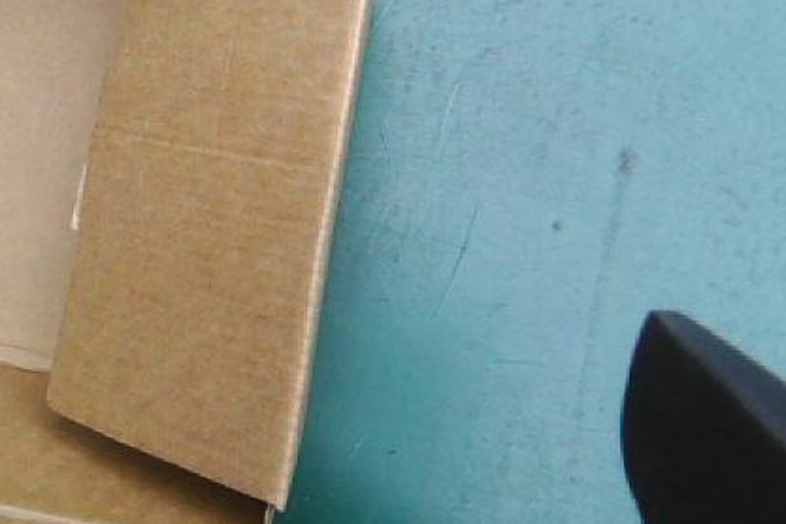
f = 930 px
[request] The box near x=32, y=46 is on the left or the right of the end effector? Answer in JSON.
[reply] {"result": "left"}
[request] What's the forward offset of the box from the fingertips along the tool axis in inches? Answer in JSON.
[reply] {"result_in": 10.8}
